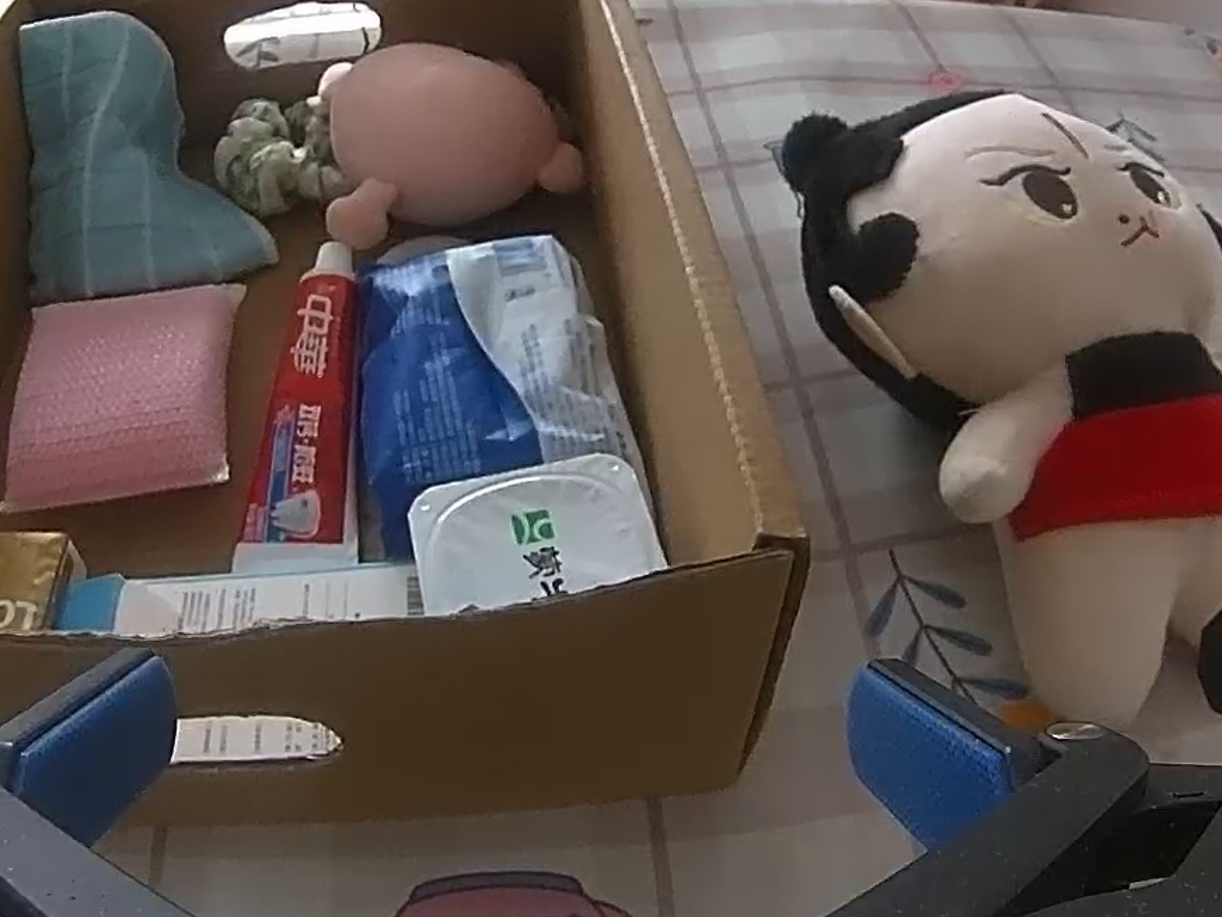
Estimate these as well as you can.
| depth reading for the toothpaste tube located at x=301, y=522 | 0.334 m |
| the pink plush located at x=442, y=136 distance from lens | 0.411 m |
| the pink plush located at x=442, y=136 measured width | 0.093 m |
